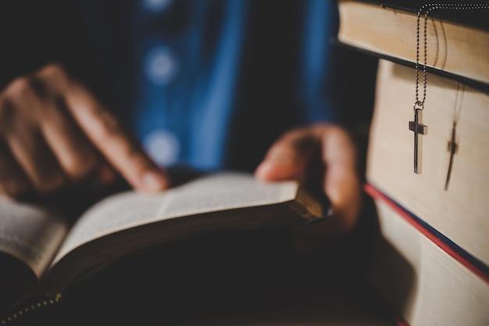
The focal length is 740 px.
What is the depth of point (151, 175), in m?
0.465
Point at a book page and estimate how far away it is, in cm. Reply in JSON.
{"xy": [175, 205], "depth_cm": 41.3}
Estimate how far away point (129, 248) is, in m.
0.391
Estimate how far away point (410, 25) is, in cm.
35.6
